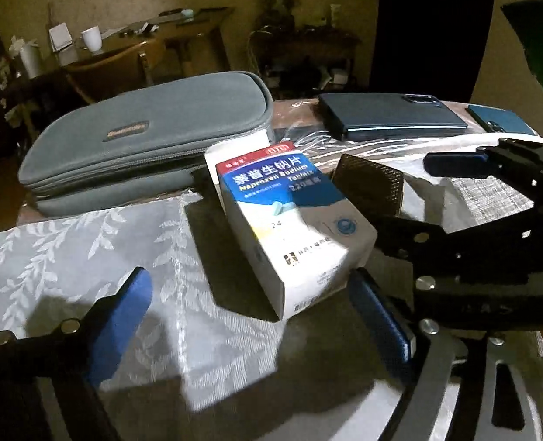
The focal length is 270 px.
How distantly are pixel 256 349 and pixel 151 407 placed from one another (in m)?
0.06

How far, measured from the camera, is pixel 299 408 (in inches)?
3.98

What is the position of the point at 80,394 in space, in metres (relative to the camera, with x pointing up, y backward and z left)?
(-0.045, -0.043, 0.046)

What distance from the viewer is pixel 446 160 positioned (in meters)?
0.16

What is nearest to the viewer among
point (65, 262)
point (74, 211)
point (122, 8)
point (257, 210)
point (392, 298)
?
point (392, 298)

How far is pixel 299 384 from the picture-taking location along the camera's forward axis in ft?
0.36

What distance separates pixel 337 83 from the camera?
133.9 cm

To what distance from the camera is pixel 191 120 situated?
0.549 feet

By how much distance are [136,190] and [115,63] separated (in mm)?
791

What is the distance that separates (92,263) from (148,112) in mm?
118

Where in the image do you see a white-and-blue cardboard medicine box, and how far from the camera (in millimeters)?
(295, 232), 106 millimeters

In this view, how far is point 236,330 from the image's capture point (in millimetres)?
125

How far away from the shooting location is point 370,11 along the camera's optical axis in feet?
3.76

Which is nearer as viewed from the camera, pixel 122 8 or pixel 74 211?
pixel 74 211

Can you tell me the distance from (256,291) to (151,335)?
61 millimetres

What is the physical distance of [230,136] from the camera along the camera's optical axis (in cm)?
15.9

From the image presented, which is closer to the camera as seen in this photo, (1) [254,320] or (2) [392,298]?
(2) [392,298]

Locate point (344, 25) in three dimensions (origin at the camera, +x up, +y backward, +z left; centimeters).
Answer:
(112.5, -122.9, -45.7)
